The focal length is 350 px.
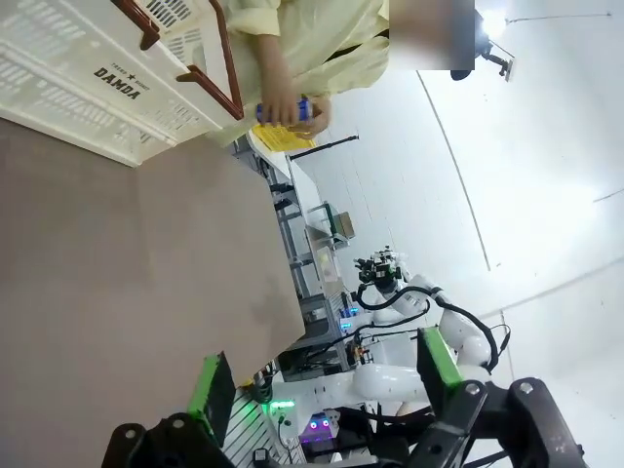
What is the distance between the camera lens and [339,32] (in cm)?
75.5

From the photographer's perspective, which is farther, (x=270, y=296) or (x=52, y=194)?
(x=270, y=296)

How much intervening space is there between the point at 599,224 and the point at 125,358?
16.925 ft

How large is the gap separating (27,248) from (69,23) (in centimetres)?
22.3

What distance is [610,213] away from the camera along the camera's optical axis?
3455 millimetres

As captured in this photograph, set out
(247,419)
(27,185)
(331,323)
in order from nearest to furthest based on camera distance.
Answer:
(27,185), (247,419), (331,323)

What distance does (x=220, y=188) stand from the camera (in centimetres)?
89.4

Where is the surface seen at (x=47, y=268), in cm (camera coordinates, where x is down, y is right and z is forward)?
(2.9, -27.5, 30.7)

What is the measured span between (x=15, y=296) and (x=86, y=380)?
0.119 meters

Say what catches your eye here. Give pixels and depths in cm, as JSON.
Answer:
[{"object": "plain white wall", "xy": [546, 146], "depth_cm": 368.2}]

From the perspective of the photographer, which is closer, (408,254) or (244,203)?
(244,203)

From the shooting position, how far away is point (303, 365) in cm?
253.2

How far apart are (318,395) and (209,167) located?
2.332 feet

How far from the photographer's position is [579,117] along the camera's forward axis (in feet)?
11.519

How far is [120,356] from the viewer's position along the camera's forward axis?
0.378 m

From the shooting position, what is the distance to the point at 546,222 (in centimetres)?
369.5

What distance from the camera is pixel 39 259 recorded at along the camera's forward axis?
299 millimetres

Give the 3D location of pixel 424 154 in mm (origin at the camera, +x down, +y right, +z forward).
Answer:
(-1067, 1461, 4083)
